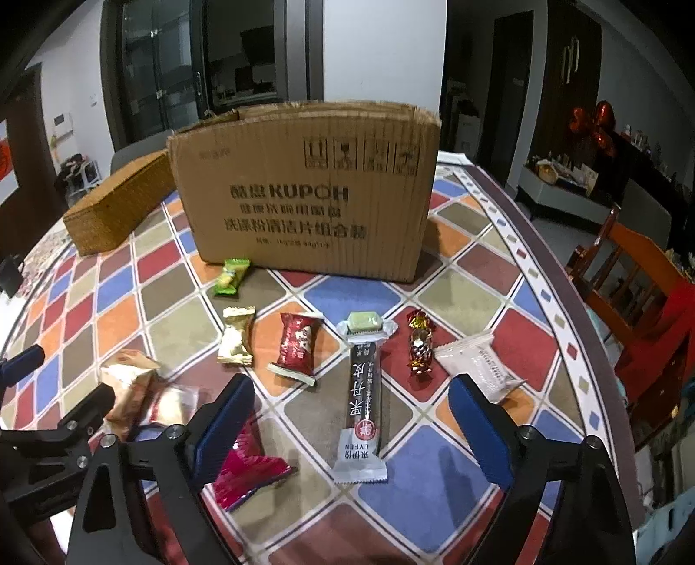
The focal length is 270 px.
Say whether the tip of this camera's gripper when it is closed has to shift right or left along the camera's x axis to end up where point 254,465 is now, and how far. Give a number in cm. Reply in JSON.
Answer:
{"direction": "left", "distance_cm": 5.6}

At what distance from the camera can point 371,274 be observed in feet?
0.820

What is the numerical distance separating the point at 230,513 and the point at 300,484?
0.054 metres

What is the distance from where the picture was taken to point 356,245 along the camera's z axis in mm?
227

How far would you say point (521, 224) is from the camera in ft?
1.141

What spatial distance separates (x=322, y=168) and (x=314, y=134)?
27mm

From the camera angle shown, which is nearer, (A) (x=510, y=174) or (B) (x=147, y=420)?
(B) (x=147, y=420)

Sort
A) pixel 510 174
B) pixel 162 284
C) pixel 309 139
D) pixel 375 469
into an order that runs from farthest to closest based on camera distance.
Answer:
pixel 510 174
pixel 162 284
pixel 309 139
pixel 375 469

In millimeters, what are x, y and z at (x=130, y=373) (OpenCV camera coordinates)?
(-163, 55, 143)

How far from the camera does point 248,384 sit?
10.2cm

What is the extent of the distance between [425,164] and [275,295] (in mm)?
171

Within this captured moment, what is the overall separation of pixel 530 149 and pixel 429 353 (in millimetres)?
2556

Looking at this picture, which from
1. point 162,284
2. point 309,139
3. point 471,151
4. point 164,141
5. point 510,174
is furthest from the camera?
point 471,151

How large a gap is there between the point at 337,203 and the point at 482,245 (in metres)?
0.205

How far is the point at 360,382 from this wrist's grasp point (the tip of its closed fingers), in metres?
0.043

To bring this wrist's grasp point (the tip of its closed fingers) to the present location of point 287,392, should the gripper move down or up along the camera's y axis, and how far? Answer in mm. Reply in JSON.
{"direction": "down", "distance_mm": 30}

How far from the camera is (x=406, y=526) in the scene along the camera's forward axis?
11.6 centimetres

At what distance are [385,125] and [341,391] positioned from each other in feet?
0.605

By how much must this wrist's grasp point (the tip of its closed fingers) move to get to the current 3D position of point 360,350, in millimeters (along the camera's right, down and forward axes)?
(5, -1, 55)

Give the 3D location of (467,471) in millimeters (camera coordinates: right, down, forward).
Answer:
(76, 113, 138)

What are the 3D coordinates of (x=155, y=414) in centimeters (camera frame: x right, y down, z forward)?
(-14.6, 8.6, 14.6)

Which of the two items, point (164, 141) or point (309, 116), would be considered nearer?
point (309, 116)

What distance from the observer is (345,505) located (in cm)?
12.7

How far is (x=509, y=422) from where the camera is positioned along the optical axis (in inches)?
2.82

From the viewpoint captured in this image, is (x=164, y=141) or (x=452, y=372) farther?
(x=164, y=141)

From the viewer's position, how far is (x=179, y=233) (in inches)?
12.89

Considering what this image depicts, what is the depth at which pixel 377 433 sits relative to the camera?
0.146 metres
